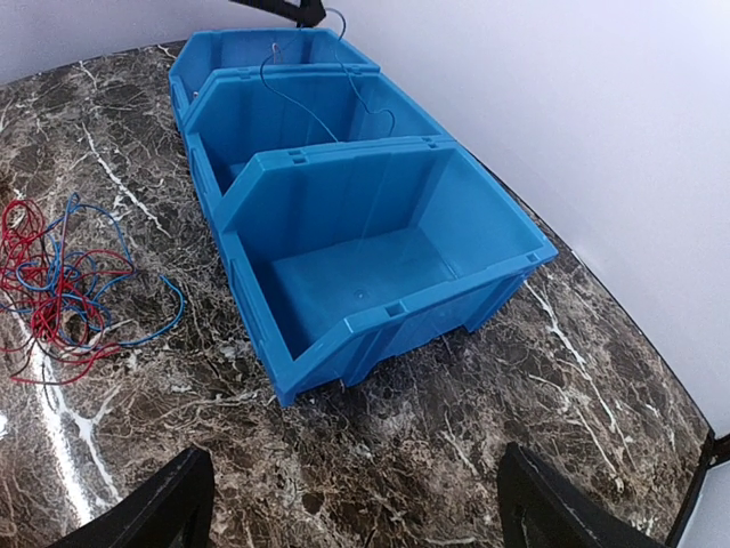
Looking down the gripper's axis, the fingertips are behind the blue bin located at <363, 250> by 30.5 centimetres.
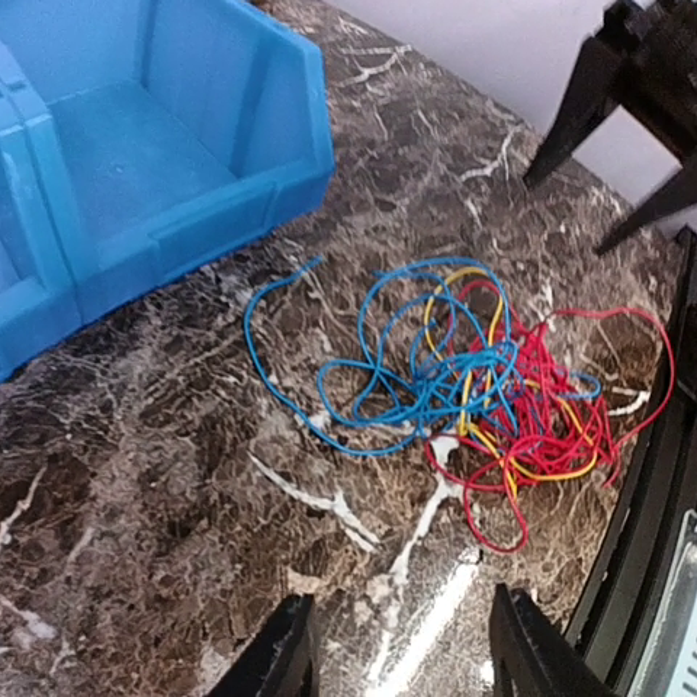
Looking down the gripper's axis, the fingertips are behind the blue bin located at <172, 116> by 29.6 centimetres.
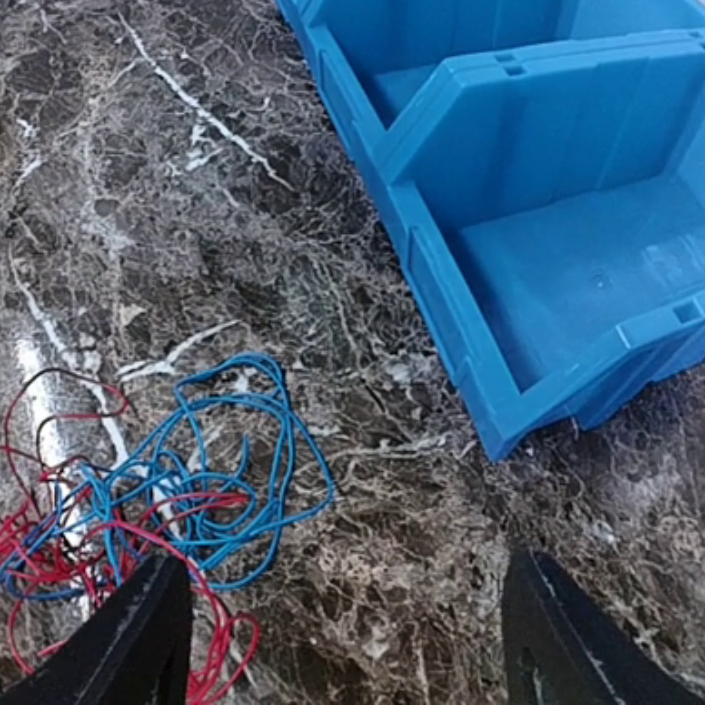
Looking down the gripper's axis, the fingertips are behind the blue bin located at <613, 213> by 28.8 centimetres.
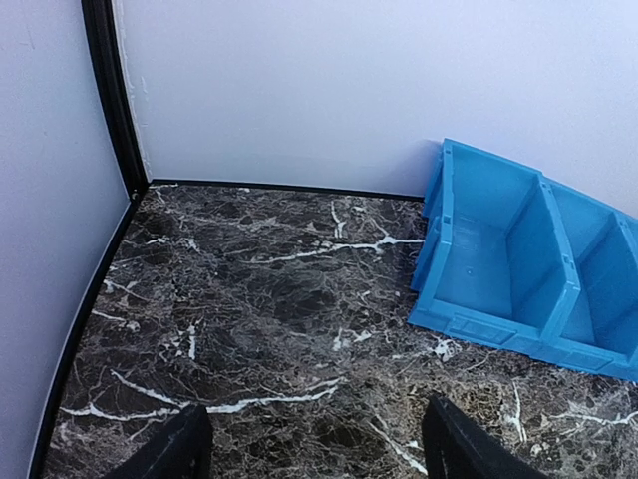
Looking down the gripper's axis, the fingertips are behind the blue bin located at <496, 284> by 28.0 centimetres.
